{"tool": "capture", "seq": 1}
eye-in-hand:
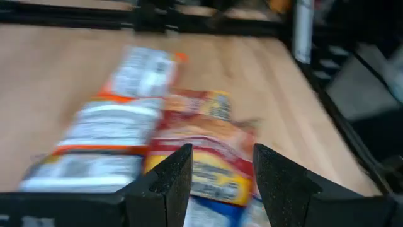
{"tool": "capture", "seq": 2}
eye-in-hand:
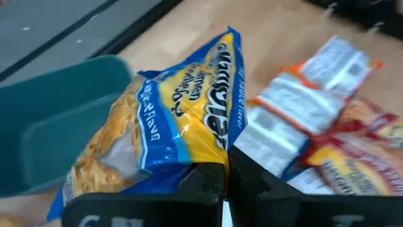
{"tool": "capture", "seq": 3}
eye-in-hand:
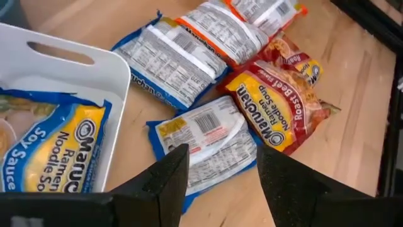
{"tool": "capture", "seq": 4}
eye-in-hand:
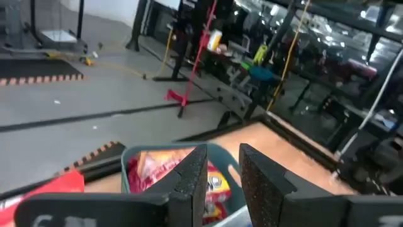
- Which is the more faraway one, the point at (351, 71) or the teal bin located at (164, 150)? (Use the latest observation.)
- the point at (351, 71)
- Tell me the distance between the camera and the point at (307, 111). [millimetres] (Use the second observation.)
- 316 millimeters
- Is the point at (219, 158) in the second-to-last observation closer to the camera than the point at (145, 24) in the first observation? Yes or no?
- yes
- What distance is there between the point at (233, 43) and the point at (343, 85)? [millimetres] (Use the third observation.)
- 278 millimeters
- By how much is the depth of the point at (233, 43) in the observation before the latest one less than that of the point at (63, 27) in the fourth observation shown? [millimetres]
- 2762 millimeters
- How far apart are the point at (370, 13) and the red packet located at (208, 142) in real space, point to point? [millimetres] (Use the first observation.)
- 627 millimeters
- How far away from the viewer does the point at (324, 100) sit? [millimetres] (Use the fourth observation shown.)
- 3005 millimeters
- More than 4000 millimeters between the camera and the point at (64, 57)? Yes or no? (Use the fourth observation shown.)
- no
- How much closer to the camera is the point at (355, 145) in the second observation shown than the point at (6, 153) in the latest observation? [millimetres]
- 985 millimeters
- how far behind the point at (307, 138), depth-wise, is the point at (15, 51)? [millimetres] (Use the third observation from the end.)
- 1230 millimeters
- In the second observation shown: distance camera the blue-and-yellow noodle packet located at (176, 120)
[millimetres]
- 99 millimeters
